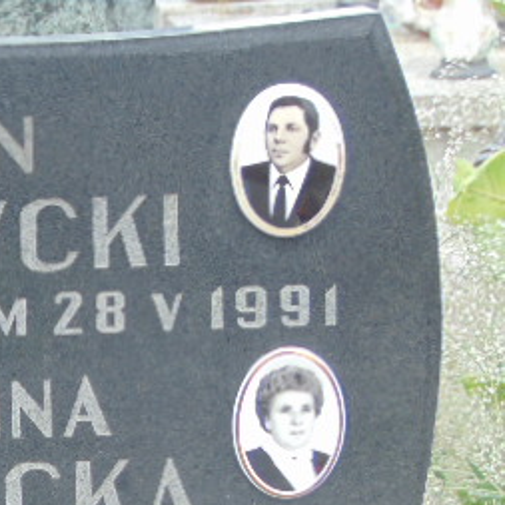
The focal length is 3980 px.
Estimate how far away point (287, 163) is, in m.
3.08
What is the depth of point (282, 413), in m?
3.12
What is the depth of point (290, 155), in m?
3.08
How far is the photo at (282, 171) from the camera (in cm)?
308.0
